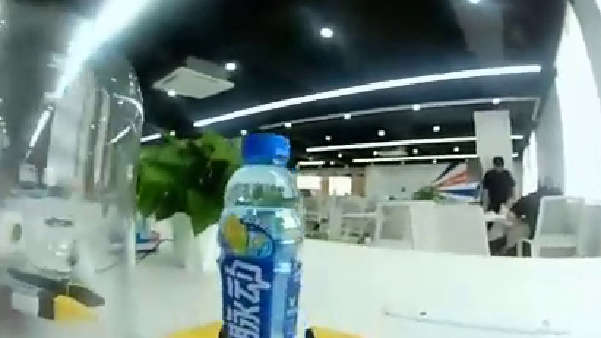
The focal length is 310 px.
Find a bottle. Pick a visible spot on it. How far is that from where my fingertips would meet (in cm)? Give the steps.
Where the fingertips would meet: at (295, 303), depth ≈ 12.8 cm
Bottle: at (261, 264), depth ≈ 22.0 cm
Ahead = object depth - fingertip depth = 22.0 - 12.8 = 9.2 cm
Right of the fingertips ≈ -1.8 cm
Down from the fingertips ≈ 0.8 cm
Total distance = sqrt(ahead^2 + right^2 + down^2) = sqrt(9.2^2 + (-1.8)^2 + 0.8^2) = 9.4 cm
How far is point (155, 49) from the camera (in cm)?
335.1
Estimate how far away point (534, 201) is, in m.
1.81
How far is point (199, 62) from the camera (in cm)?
369.9
